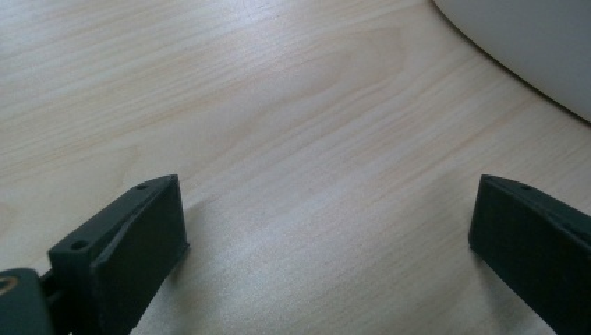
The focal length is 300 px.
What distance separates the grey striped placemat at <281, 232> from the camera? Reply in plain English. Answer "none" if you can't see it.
none
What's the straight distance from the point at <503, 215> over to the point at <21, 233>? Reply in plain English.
distance from the point at <503, 215> to the point at <21, 233> is roughly 147 millimetres
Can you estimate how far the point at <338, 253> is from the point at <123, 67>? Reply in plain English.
A straight line from the point at <123, 67> to the point at <338, 253> would be 122 millimetres long.
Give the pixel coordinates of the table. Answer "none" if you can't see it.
<244, 105>
